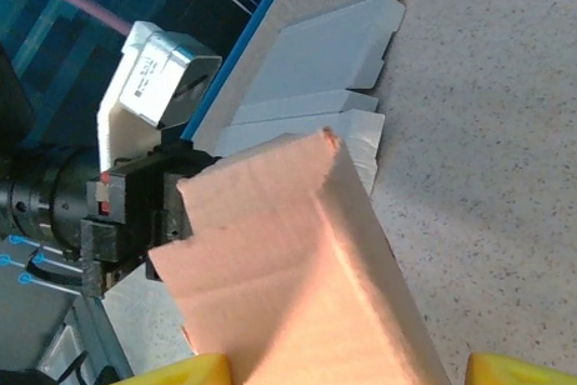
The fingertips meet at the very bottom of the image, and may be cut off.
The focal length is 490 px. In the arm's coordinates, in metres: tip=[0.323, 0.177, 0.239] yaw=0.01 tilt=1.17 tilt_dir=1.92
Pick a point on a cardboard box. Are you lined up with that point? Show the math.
Cardboard box: at (286, 284)
Going straight down, the gripper lands at: (347, 378)
Gap right in the picture ≈ 0.002 m
Gap up in the picture ≈ 0.012 m
Picture right, in the arm's axes = (cos(yaw), sin(yaw)) = (cos(0.01), sin(0.01)) = (1.000, 0.010)
Picture up, in the arm's axes = (-sin(yaw), cos(yaw)) = (-0.010, 1.000)
Move = gap right · picture right + gap up · picture up = 0.002 · (1.000, 0.010) + 0.012 · (-0.010, 1.000) = (0.002, 0.012) m
Goal = tip + move = (0.323, 0.177) + (0.002, 0.012) = (0.325, 0.189) m
Distance to move = √(0.002² + 0.012²) = 0.012 m
Lined up (within 0.02 m)? 0.012 < 0.02, so yes
